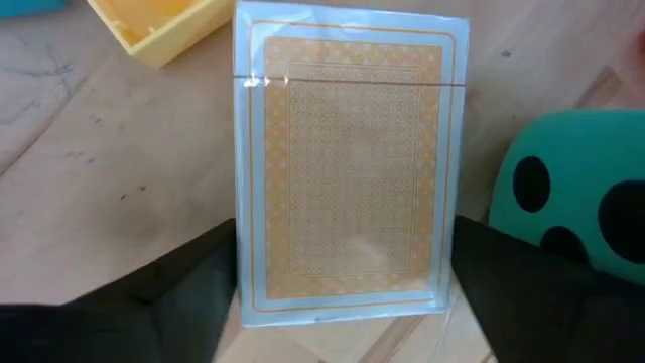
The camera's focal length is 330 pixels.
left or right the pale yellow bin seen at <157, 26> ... left
